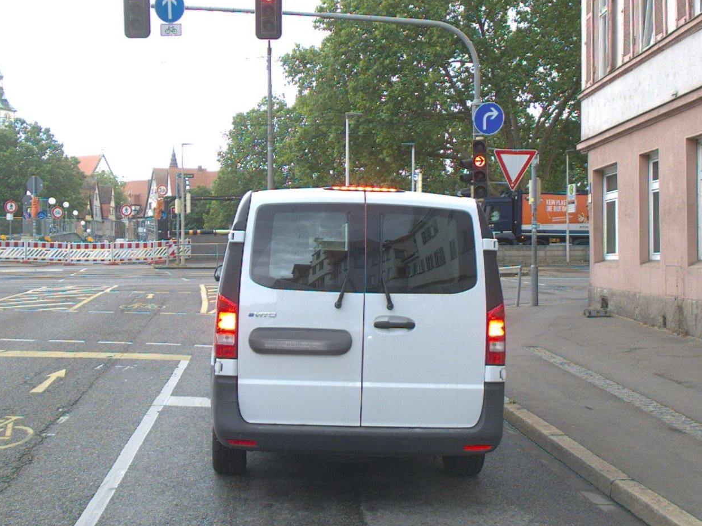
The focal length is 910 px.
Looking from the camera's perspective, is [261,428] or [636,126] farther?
[636,126]

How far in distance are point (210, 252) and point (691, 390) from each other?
130 feet

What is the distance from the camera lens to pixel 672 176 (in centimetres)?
1498

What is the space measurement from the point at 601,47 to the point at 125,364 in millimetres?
12343

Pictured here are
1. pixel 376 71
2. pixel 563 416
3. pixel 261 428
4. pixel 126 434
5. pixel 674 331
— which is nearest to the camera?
pixel 261 428

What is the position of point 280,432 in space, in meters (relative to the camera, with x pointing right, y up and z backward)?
(-0.42, -0.95, -5.35)

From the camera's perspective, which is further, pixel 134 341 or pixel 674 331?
pixel 674 331

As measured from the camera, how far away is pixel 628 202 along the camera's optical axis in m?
17.1

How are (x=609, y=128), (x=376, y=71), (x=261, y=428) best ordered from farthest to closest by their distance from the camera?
(x=376, y=71) > (x=609, y=128) > (x=261, y=428)

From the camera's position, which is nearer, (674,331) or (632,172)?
(674,331)

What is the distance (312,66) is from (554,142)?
14.2m

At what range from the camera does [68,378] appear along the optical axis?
998 cm

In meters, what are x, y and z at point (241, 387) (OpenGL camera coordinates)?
(-0.65, -0.70, -5.36)

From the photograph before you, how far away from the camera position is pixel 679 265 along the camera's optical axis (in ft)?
48.4

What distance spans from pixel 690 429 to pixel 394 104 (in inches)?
1406

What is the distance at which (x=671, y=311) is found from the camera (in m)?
15.1

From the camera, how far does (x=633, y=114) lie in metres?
16.7

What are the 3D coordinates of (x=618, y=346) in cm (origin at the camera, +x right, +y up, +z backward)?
(383, -114, -1326)

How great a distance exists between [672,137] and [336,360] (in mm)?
11181

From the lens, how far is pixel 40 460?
6469mm

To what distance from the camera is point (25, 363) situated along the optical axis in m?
11.0

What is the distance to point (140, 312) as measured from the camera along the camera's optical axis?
17.9 m

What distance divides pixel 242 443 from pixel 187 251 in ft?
139
